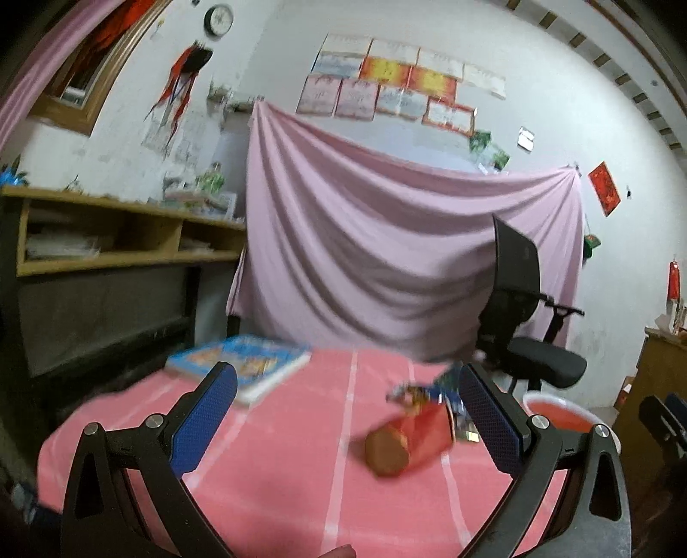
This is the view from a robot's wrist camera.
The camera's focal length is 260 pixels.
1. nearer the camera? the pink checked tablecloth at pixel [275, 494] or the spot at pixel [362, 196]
The pink checked tablecloth at pixel [275, 494]
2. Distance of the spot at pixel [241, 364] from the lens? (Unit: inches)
About 13.0 inches
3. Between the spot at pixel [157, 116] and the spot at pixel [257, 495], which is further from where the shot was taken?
The spot at pixel [157, 116]
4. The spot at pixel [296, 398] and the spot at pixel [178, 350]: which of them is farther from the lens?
The spot at pixel [178, 350]
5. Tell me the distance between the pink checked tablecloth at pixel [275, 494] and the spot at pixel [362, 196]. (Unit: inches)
About 44.3 inches
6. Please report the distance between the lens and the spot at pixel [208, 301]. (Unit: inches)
About 49.8 inches
